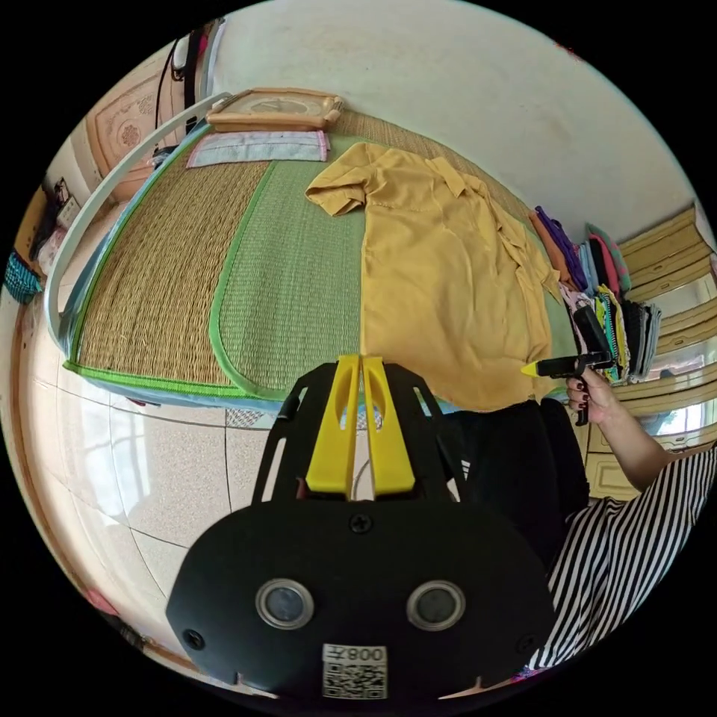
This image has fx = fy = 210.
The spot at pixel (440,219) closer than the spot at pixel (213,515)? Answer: Yes.
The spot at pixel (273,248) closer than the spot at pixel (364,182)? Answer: Yes.
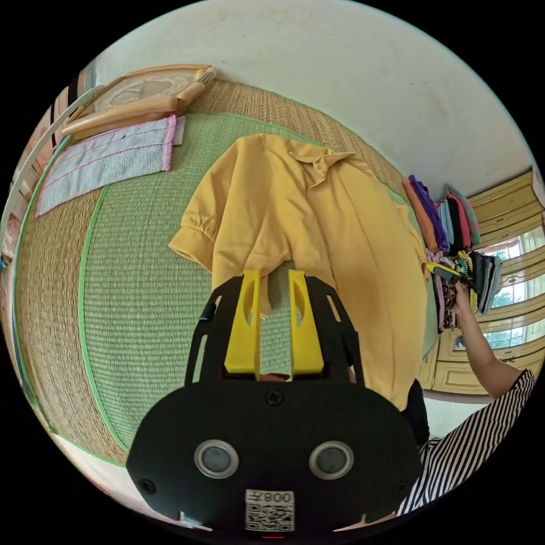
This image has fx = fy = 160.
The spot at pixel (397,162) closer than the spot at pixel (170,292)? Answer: No.
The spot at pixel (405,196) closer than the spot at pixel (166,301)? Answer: No.
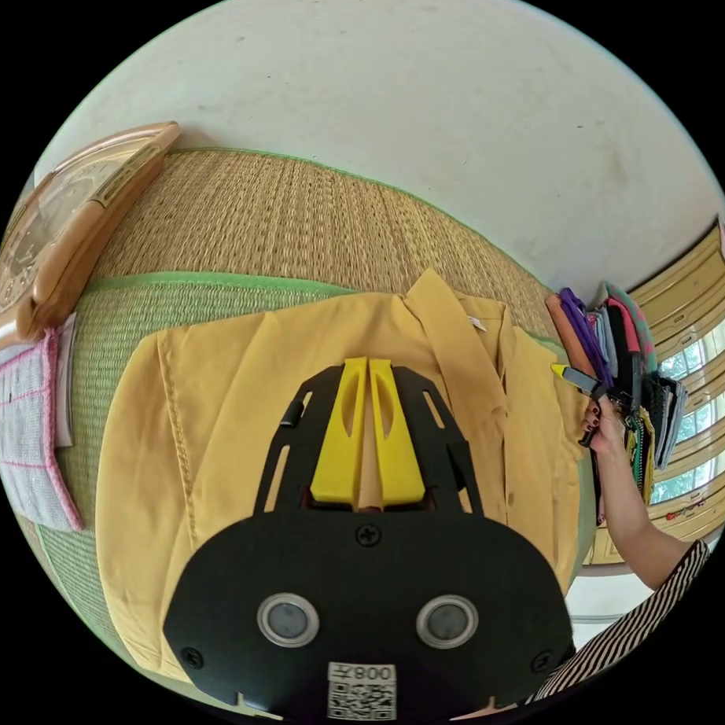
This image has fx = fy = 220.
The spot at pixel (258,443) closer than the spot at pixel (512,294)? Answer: Yes.
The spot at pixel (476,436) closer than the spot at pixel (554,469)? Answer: Yes.
